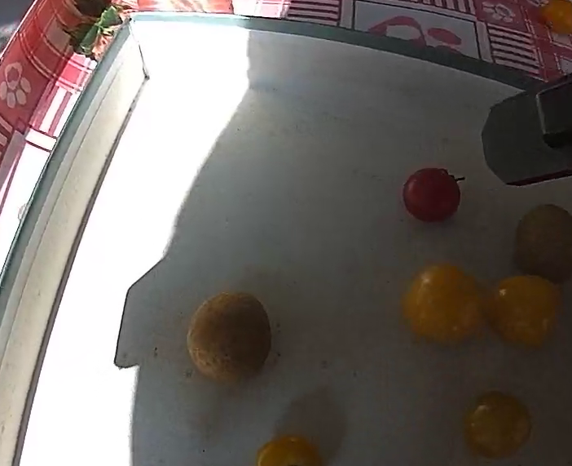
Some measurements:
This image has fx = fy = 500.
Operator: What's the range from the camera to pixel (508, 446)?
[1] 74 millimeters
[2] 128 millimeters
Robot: [2]
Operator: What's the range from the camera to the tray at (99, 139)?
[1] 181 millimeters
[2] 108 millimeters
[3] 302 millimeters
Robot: [1]
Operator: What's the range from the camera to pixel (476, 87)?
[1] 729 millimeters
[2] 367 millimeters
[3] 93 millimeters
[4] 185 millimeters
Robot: [4]
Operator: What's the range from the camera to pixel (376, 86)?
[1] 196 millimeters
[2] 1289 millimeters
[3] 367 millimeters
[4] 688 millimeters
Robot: [1]
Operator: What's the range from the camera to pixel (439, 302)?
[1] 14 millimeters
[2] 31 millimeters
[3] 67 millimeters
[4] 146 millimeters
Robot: [4]
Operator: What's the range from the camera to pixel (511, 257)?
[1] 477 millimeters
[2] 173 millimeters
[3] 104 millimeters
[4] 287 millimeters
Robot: [2]
